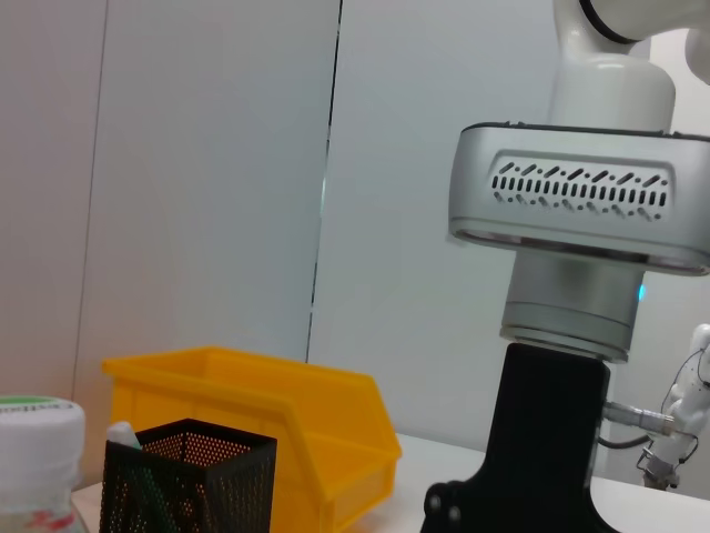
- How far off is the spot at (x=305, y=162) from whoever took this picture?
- 899 mm
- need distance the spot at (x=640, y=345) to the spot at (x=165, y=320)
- 2083 mm
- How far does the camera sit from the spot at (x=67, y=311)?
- 575 mm
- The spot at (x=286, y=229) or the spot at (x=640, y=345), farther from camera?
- the spot at (x=640, y=345)
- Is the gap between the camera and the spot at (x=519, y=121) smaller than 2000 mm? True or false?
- true
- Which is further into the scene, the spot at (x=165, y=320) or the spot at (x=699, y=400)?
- the spot at (x=699, y=400)
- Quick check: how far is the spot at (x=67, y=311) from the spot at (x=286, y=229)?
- 345 mm
